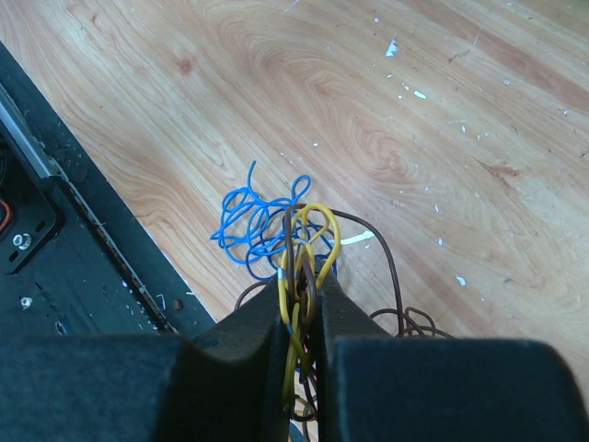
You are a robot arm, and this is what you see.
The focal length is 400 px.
Question: Give an estimate of the distance between point x=422, y=216 and point x=361, y=147. [mm]
Answer: About 64 mm.

Question: Measure point x=547, y=102 to point x=225, y=286, straight line. [mm]
Answer: It's about 243 mm.

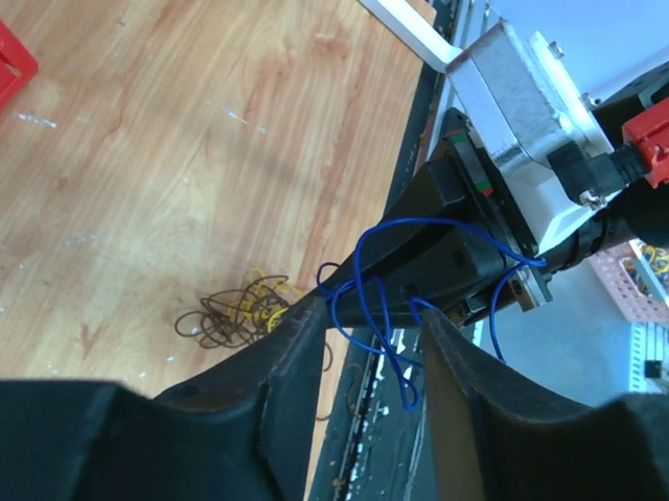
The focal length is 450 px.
Question: Give an estimate of the distance between point x=44, y=152 and point x=78, y=355. [mm]
Answer: About 144 mm.

Question: Measure point x=78, y=147 to point x=540, y=132, straight line. [mm]
Answer: It's about 333 mm.

